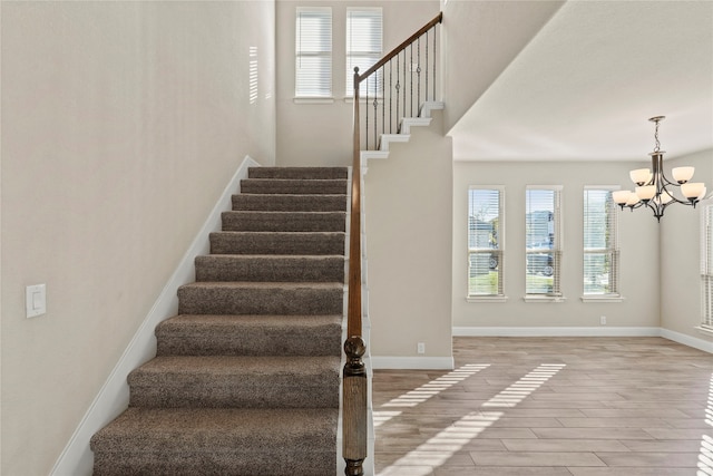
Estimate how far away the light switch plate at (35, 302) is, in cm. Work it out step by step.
Opposite edges: (35, 284), (36, 316)
Actual size ~ 12.1 cm
Apparent size = sqrt((36 - 35)**2 + (316 - 284)**2) = 32 px
Focal length ~ 450 px
Depth = focal length * actual size / apparent size = 450 * 12.1 / 32 = 170.2 cm
